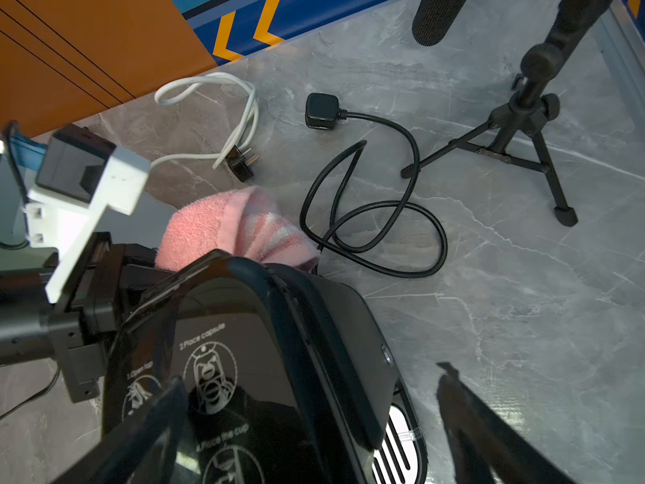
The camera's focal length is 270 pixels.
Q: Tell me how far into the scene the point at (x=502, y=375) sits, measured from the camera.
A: 27.9 cm, roughly.
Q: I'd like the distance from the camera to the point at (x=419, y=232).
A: Its depth is about 32.9 cm.
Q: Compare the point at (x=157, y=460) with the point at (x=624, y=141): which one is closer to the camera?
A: the point at (x=157, y=460)
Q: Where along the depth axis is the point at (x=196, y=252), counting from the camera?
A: 20.5 cm or so.
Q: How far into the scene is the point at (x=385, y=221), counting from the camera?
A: It's roughly 34.3 cm from the lens.
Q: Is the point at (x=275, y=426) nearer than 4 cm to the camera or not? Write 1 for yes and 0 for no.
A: 0
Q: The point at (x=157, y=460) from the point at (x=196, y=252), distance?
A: Around 14.7 cm, point to point.
